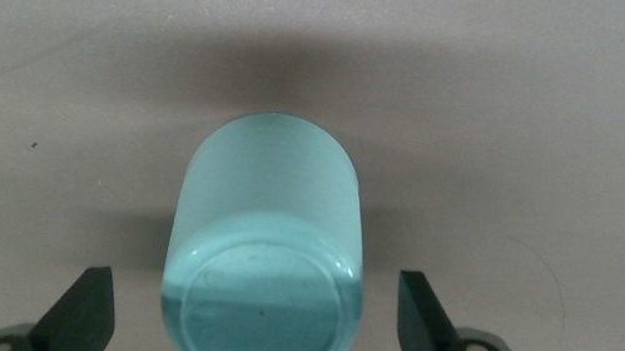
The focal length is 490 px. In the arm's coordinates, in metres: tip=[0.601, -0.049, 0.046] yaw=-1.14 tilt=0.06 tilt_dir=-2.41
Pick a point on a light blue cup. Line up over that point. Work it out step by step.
Light blue cup: pixel (262, 285)
Going straight down, the gripper lands at: (260, 282)
Offset right in the picture: about 0.003 m
Offset up in the picture: about 0.018 m
Picture right, in the arm's axes = (cos(yaw), sin(yaw)) = (cos(-1.14), sin(-1.14)) = (0.418, -0.909)
Picture up, in the arm's axes = (-sin(yaw), cos(yaw)) = (0.909, 0.418)
Move = offset right * picture right + offset up * picture up = 0.003 * (0.418, -0.909) + 0.018 * (0.909, 0.418) = (0.018, 0.005) m
Goal = tip + move = (0.601, -0.049) + (0.018, 0.005) = (0.619, -0.044) m
Distance to move = sqrt(0.018^2 + 0.005^2) = 0.019 m
Lined up before the move (within 0.02 m)? 0.019 < 0.02, so yes
